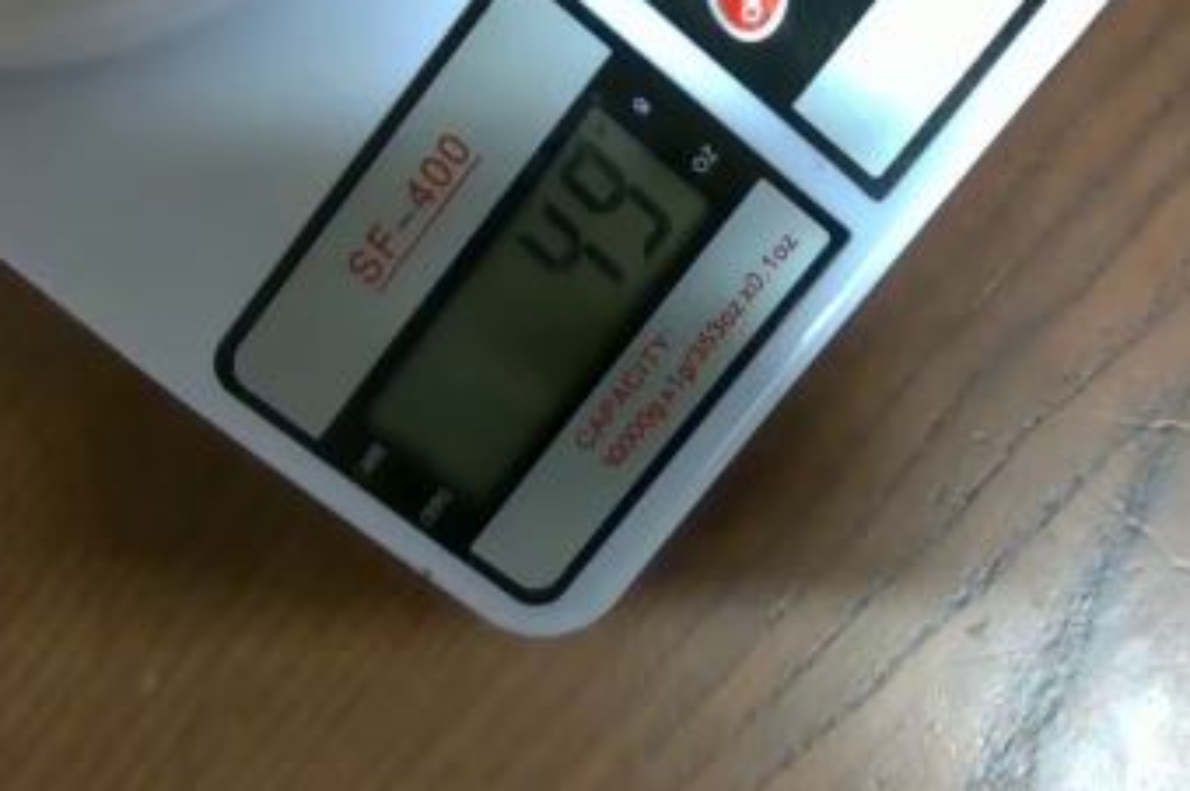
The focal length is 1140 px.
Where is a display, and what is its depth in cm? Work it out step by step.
Position in the image: (519, 341)
Edges: (427, 467), (653, 155)
Apparent span = sqrt((653 - 427)**2 + (467 - 155)**2) = 385 px
Physical span ~ 5.2 cm
Depth = focal length * physical span / apparent span = 1140 * 5.2 / 385 = 15.4 cm
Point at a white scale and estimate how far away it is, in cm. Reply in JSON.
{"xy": [481, 211], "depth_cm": 14.8}
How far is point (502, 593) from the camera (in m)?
0.16
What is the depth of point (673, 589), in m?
0.18
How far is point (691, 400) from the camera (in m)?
0.16
